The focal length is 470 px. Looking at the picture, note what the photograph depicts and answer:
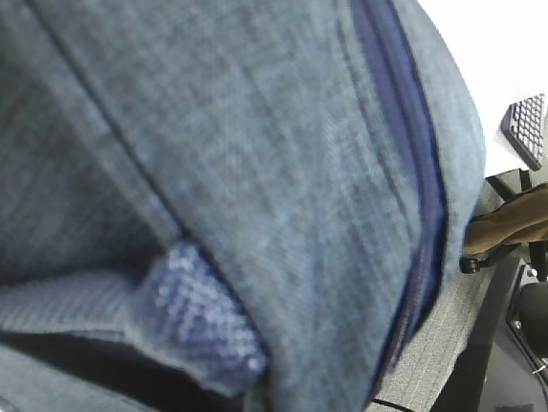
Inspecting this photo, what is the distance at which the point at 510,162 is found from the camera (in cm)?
88.9

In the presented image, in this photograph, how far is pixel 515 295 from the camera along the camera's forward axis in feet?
1.34

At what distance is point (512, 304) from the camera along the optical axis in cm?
40.7

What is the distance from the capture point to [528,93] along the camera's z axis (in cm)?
64.5

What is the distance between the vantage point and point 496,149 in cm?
87.0
